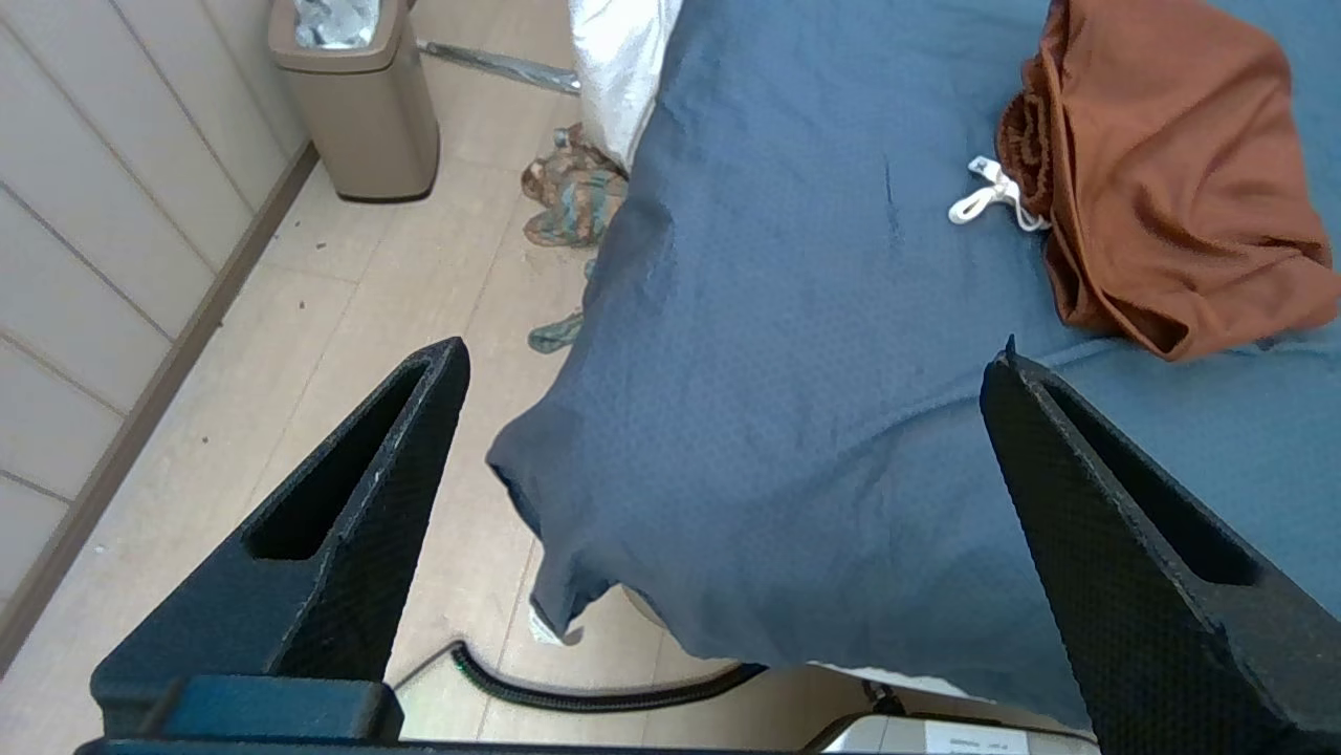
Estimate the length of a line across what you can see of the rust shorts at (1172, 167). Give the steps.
True span ~ 19.9 cm
Edges: (1018, 205), (1299, 137)
Span in the image = sqrt((1299 - 1018)**2 + (205 - 137)**2) = 289 px
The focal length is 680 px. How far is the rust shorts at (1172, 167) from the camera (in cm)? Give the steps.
Depth = focal length * true span / span in the image = 680 * 19.9 / 289 = 46.8 cm
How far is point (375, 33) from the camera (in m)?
0.878
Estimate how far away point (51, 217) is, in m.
0.714
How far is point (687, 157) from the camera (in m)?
0.478
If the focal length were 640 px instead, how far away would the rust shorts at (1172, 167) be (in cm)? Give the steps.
Depth = focal length * true span / span in the image = 640 * 19.9 / 289 = 44.1 cm
